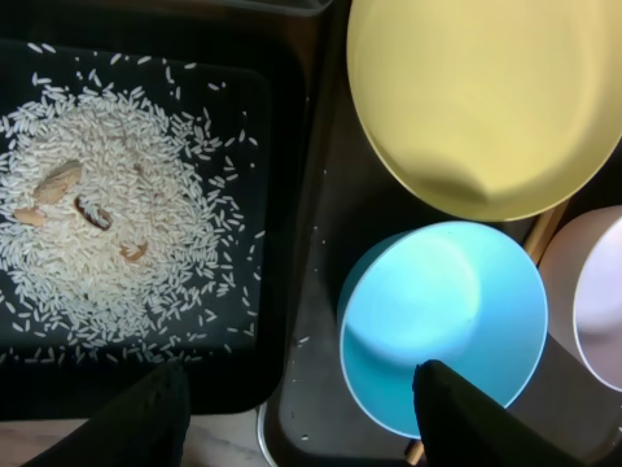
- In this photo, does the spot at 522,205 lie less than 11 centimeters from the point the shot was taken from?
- No.
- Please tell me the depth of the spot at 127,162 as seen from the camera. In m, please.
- 0.214 meters.
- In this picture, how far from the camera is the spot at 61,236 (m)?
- 0.214 meters.
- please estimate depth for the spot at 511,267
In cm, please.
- 24.3 centimeters.
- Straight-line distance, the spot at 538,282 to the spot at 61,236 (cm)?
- 25.6 centimeters.
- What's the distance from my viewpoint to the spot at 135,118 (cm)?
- 21.7 centimeters.
